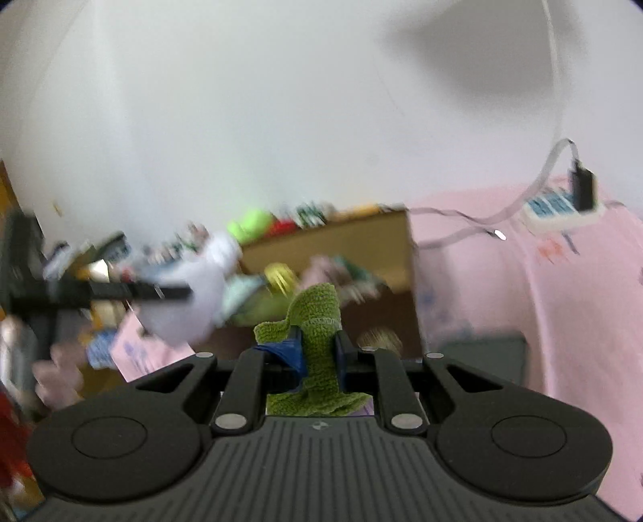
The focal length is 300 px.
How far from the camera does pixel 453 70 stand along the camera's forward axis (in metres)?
0.493

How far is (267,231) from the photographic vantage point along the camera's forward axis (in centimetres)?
78.7

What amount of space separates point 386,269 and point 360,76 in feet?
1.399

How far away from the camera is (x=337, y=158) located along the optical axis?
691 millimetres

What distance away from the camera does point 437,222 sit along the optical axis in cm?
58.2

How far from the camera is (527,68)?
0.425 metres

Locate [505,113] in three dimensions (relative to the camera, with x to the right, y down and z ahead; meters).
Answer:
(0.403, -0.321, 0.503)

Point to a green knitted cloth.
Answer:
(317, 316)

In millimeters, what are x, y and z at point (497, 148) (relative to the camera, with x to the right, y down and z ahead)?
(398, -253, 553)

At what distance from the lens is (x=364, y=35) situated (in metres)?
0.507

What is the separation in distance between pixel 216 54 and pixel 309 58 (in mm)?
262

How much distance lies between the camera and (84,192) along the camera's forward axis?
1064 millimetres

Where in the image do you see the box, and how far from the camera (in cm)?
(354,241), 48.0 cm

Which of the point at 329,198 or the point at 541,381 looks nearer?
the point at 541,381

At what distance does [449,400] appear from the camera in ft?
0.210

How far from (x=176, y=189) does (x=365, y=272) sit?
72.3cm

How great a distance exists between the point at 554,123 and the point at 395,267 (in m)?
0.516

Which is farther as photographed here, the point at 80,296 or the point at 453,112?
the point at 453,112

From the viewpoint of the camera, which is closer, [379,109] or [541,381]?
[541,381]
